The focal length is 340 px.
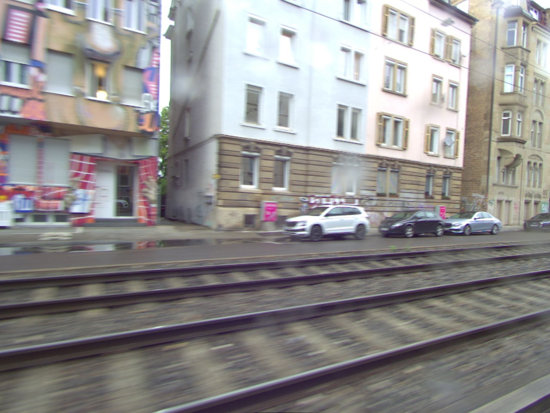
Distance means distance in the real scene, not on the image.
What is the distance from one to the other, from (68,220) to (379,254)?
549 inches

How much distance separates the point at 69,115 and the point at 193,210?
797 cm

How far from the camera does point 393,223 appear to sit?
1742 cm

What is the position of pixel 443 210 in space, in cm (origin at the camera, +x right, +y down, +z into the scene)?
(1272, 29, 2511)

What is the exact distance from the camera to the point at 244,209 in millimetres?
17290

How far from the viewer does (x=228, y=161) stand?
16.8 meters

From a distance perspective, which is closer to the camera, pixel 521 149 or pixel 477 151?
pixel 477 151

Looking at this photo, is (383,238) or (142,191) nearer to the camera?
(383,238)

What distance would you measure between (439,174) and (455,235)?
8.63 metres

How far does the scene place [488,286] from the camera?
6343 millimetres

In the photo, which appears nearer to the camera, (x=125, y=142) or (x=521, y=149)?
(x=125, y=142)

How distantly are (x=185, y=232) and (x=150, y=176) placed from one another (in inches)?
153

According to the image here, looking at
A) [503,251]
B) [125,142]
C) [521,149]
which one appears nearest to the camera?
[503,251]

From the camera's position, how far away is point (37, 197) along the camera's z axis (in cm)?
1502

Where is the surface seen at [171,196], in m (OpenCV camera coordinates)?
(-7.86, -0.72, 26.01)

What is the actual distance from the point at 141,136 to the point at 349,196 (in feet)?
39.3

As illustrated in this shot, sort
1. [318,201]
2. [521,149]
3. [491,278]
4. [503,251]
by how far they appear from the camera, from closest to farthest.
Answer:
[491,278] → [503,251] → [318,201] → [521,149]

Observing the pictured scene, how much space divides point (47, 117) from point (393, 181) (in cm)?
1937

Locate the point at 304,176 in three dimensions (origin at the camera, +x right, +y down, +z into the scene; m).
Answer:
(1.63, -1.61, 18.93)

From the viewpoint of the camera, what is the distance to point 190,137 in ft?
70.1

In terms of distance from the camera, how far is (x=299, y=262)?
806 centimetres

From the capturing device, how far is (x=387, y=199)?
873 inches

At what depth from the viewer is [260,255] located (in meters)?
8.65
